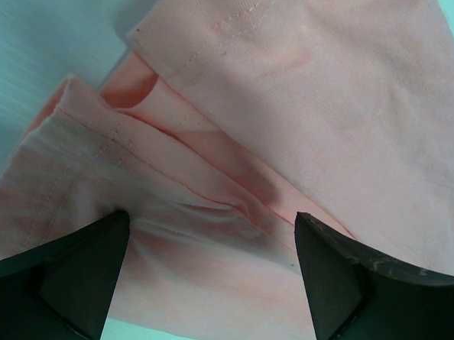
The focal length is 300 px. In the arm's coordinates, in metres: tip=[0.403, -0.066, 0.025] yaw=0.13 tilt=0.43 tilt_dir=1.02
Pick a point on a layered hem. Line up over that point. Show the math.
Layered hem: pixel (96, 128)
Going straight down, the gripper lands at: (209, 218)
Offset right in the image ~ -0.043 m
Offset up in the image ~ 0.052 m
Image right, in the arm's axes = (cos(yaw), sin(yaw)) = (cos(0.13), sin(0.13)) = (0.992, 0.130)
Image up, in the arm's axes = (-sin(yaw), cos(yaw)) = (-0.130, 0.992)
Move = offset right * image right + offset up * image up = -0.043 * (0.992, 0.130) + 0.052 * (-0.130, 0.992) = (-0.049, 0.046) m
New position = tip + move = (0.403, -0.066) + (-0.049, 0.046) = (0.354, -0.020) m
Length of the move = sqrt((-0.049)**2 + 0.046**2) = 0.067 m
Already lined up (within 0.02 m)? 0.067 >= 0.02, so no
